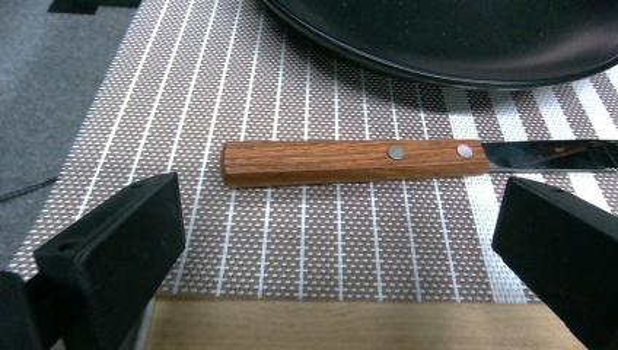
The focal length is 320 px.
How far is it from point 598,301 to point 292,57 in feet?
0.448

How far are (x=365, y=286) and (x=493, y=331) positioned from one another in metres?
0.042

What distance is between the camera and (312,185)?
119 mm

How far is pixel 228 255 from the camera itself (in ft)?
0.344

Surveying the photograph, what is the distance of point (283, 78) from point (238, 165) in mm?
56

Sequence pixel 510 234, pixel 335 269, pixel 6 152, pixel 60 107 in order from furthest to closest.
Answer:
1. pixel 60 107
2. pixel 6 152
3. pixel 335 269
4. pixel 510 234

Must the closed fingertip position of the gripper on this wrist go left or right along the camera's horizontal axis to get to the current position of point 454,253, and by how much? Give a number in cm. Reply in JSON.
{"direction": "right", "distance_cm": 4.1}

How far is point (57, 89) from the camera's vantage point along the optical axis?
0.889 m

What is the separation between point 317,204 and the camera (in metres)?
0.115

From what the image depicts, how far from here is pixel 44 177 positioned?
0.763m

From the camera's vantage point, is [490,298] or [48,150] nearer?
[490,298]

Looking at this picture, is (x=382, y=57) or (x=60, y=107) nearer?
(x=382, y=57)

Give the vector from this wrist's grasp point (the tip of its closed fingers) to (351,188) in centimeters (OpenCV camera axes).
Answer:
(0.7, -0.2, 0.6)

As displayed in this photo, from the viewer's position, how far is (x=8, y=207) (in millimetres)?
712

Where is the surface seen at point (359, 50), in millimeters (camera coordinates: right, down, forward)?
(19, -47, 120)

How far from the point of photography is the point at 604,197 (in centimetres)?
12.4

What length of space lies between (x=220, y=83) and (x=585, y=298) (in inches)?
5.47

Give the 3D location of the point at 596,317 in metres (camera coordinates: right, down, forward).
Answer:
(0.058, 0.028, 0.063)

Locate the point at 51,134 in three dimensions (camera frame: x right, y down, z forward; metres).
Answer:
(-0.671, -0.105, 0.818)

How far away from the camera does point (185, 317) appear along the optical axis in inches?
3.75

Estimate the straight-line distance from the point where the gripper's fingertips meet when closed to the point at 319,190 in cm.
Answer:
0.7

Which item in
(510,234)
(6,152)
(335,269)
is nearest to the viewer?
(510,234)

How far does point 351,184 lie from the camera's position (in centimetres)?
12.0

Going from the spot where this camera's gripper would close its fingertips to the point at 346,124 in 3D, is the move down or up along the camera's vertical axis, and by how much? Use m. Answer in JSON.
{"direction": "up", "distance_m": 0.029}

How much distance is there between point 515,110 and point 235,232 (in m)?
0.134

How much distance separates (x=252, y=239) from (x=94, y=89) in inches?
40.47

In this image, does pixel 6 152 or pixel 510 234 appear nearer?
pixel 510 234
